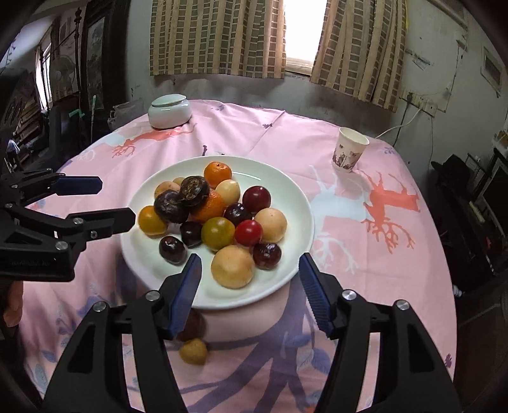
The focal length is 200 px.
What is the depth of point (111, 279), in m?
0.185
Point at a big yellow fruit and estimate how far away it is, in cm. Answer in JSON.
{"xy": [232, 266], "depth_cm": 18.4}
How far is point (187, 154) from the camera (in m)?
0.395
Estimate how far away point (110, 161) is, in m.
0.367
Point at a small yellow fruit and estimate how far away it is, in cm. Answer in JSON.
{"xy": [193, 350], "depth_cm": 13.4}
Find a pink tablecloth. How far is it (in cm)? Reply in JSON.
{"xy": [365, 254], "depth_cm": 23.5}
